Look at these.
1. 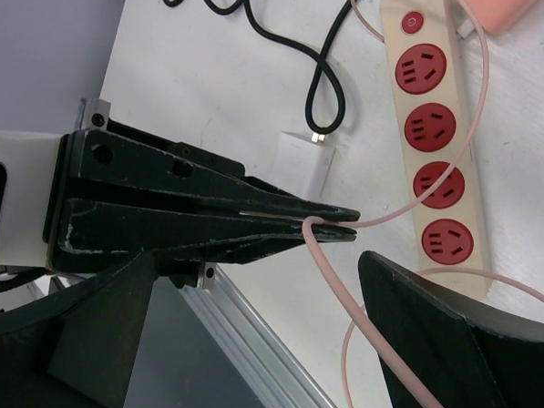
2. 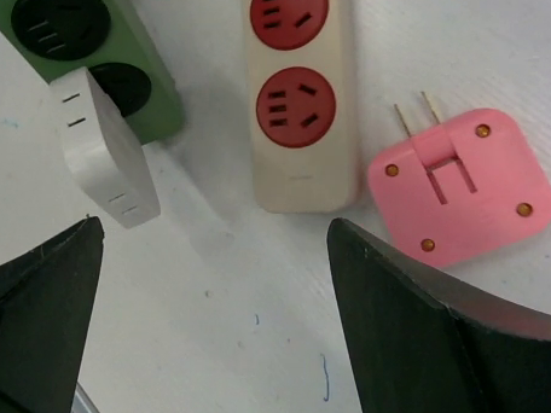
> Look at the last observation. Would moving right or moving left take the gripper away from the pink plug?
left
